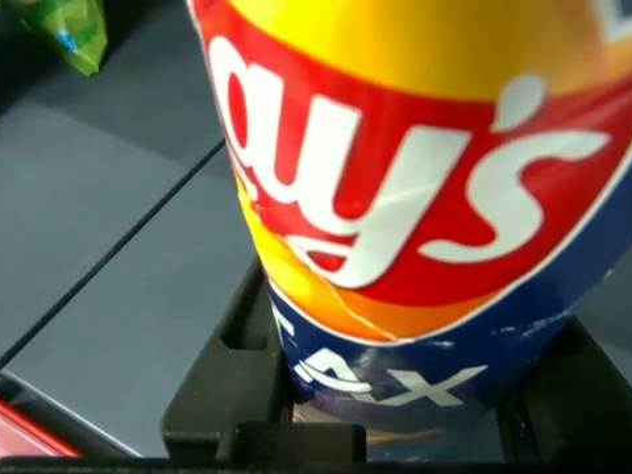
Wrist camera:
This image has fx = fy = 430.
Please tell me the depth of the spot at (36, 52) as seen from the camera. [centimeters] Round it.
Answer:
I'd estimate 32 centimeters.
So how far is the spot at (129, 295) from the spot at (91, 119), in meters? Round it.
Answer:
Estimated: 0.14 meters.
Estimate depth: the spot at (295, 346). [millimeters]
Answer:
Around 70 millimeters.
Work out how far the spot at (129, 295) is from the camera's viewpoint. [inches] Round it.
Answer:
The camera is 8 inches from the spot at (129, 295).
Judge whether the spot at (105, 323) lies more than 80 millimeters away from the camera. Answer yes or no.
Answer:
Yes
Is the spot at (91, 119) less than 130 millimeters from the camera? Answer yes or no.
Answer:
No
